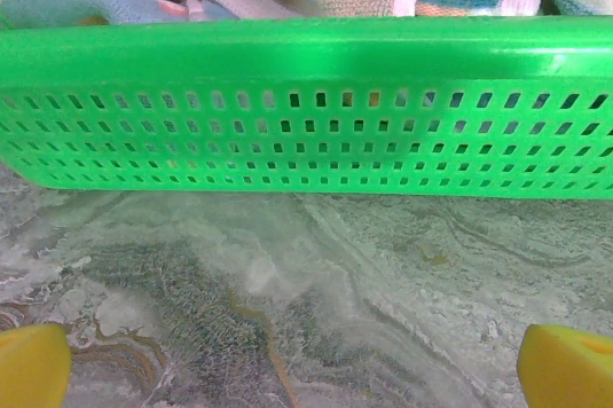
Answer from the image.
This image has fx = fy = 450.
What's the lateral misalignment of the green perforated plastic basket located at 281,112 relative to the jaws in cm? Answer in JSON. Count right as positive.

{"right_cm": -0.3}

How much does the wrist need to advance for the fingertips to be even with the green perforated plastic basket located at 281,112 in cm? Answer in JSON.

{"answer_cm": 5.6}

wrist cam says up or down from the gripper's centerline for the green perforated plastic basket located at 281,112? Answer in JSON.

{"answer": "up"}

